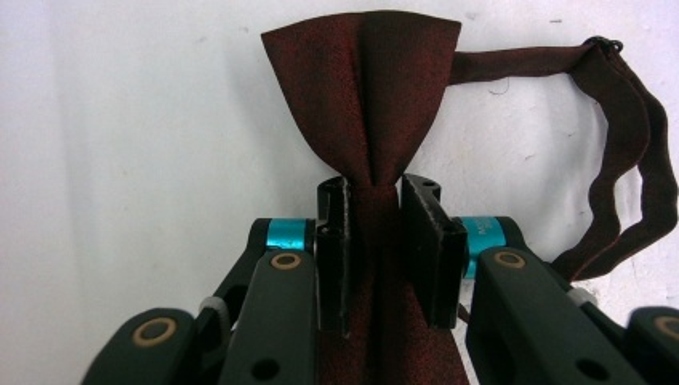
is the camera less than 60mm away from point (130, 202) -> Nope.
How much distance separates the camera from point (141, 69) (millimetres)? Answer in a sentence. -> Looking through the camera, point (141, 69) is about 115mm away.
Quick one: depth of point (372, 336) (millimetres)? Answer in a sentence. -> Point (372, 336) sits 96mm from the camera.
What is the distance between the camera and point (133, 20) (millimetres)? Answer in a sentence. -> Looking through the camera, point (133, 20) is about 116mm away.
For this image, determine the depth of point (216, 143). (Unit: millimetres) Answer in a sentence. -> The photo places point (216, 143) at a depth of 117mm.
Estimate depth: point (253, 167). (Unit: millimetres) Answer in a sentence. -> The depth of point (253, 167) is 117mm.
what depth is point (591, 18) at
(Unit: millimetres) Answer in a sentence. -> The photo places point (591, 18) at a depth of 133mm.
